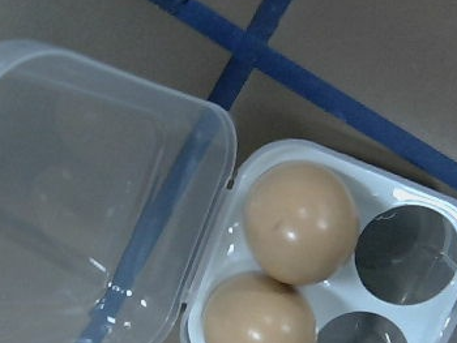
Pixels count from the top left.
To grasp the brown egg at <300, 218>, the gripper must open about 3.9 cm.
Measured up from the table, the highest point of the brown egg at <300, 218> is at 5.9 cm.
